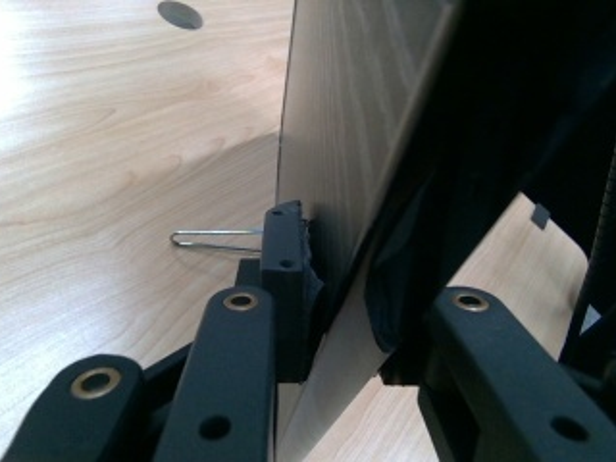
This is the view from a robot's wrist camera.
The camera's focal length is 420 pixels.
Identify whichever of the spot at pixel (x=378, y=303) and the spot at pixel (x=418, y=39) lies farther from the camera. spot at pixel (x=378, y=303)
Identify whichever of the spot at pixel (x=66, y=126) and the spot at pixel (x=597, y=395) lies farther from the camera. spot at pixel (x=66, y=126)
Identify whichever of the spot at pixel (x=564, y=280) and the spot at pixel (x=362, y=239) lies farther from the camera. spot at pixel (x=564, y=280)
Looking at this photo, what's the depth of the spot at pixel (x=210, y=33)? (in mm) 446
